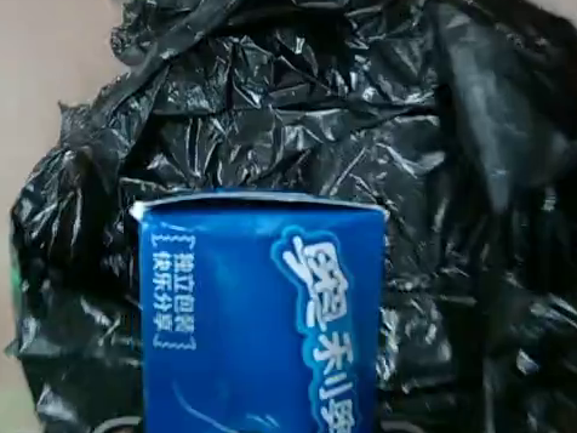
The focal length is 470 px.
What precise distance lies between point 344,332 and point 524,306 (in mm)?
117

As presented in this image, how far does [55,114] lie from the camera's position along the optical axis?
34.1cm

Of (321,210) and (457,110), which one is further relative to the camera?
(457,110)

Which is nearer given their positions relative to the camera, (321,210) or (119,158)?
(321,210)

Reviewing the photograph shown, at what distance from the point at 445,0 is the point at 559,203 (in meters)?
0.092

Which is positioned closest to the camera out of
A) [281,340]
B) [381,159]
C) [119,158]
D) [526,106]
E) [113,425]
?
[281,340]

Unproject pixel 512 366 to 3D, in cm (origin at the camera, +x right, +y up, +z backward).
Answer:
(8.7, -5.8, -17.8)

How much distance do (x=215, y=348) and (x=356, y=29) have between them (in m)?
0.209

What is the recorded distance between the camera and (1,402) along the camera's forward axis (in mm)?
427

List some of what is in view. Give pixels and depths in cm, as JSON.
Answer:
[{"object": "pouch", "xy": [255, 343], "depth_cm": 8.1}]

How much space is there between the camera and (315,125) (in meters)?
0.268

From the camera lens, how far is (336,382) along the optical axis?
0.085 m

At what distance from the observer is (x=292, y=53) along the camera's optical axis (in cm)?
25.9

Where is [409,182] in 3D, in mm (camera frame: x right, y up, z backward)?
(65, 18, -255)

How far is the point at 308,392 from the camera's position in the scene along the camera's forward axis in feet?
0.270

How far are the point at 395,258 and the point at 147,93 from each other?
0.574 feet

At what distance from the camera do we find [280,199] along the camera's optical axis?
86 millimetres

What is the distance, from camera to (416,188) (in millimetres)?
255
